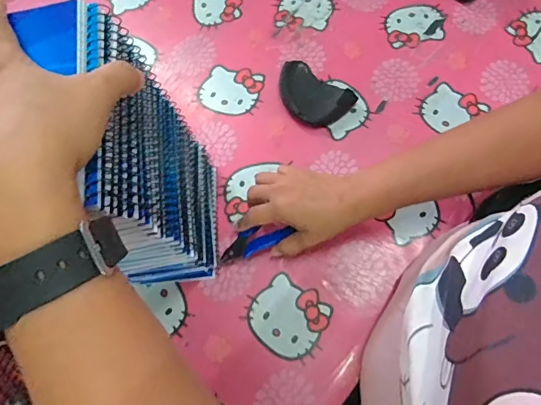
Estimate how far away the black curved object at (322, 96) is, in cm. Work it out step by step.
Opposite edges: (281, 69), (352, 109)
Real span: about 10.6 cm
Apparent span = sqrt((352 - 281)^2 + (109 - 69)^2) = 81 px
Focal length: about 420 px
Depth = focal length * real span / apparent span = 420 * 10.6 / 81 = 55.0 cm
